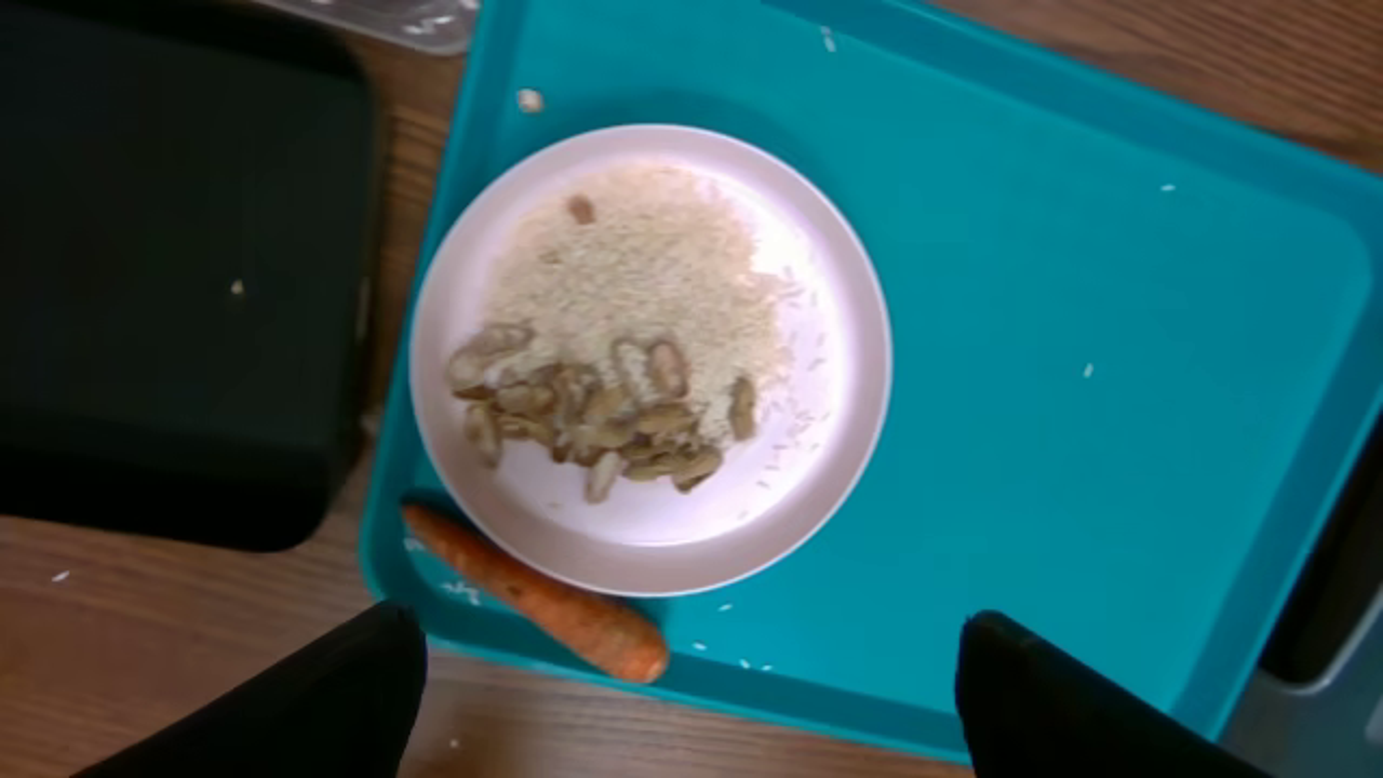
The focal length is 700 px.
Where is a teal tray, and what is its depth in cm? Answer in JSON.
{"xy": [1126, 249], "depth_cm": 30.0}
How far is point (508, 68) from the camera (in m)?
0.26
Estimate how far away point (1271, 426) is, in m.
0.32
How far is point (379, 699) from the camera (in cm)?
8.2
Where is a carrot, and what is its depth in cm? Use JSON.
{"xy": [588, 623], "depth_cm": 29.0}
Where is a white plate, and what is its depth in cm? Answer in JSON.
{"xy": [660, 543], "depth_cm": 30.7}
